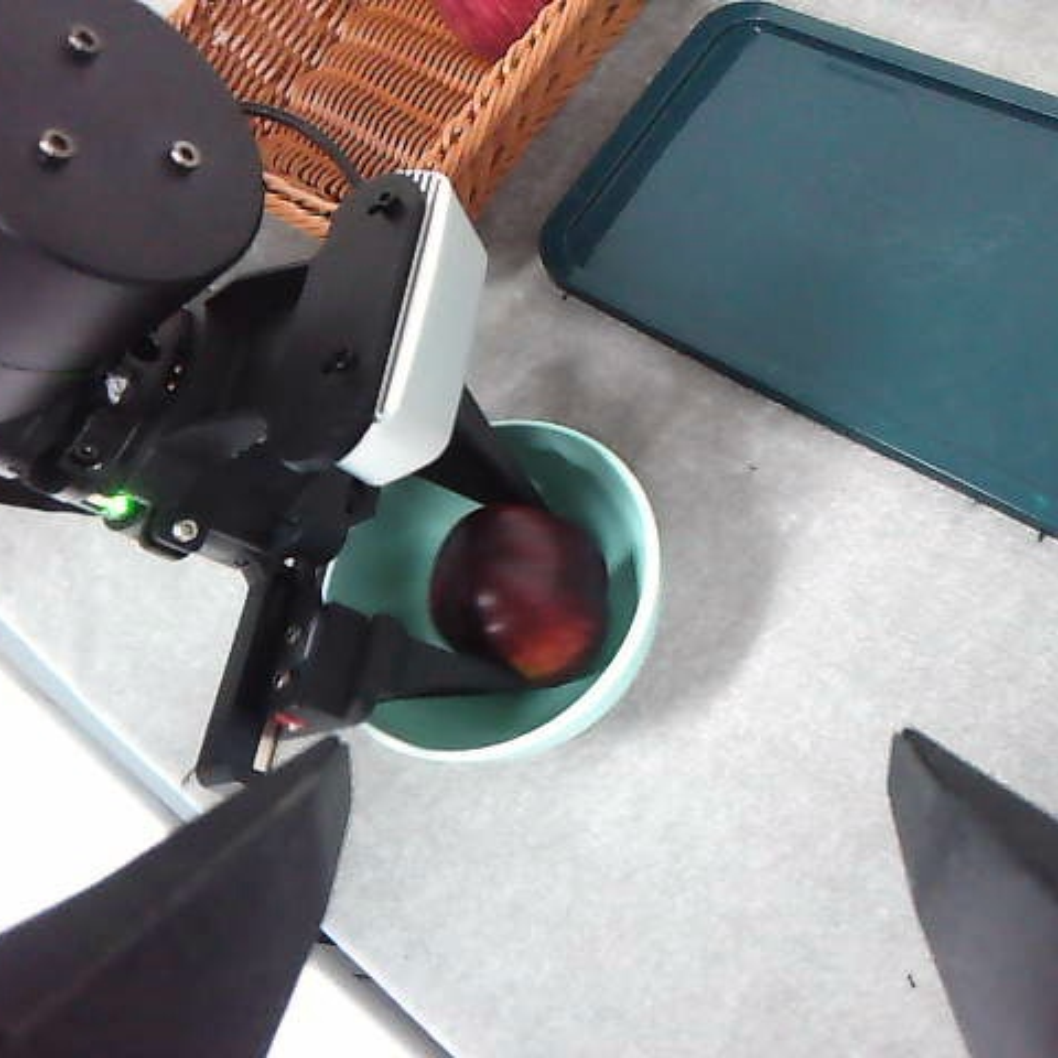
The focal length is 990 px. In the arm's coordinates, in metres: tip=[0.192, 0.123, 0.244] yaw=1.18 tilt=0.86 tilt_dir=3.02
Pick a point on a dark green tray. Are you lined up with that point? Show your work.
Dark green tray: at (935, 263)
Going straight down, the gripper lands at: (818, 914)
Offset right in the picture ≈ 0.065 m
Offset up in the picture ≈ 0.234 m
Picture right, in the arm's axes = (cos(yaw), sin(yaw)) = (cos(1.18), sin(1.18)) = (0.381, 0.925)
Picture up, in the arm's axes = (-sin(yaw), cos(yaw)) = (-0.925, 0.381)
Move = offset right · picture right + offset up · picture up = 0.065 · (0.381, 0.925) + 0.234 · (-0.925, 0.381) = (-0.192, 0.149) m
New position = tip + move = (0.192, 0.123) + (-0.192, 0.149) = (0.000, 0.272) m
Length of the move = √((-0.192)² + 0.149²) = 0.243 m
Lined up (within 0.02 m)? 0.243 ≥ 0.02, so no
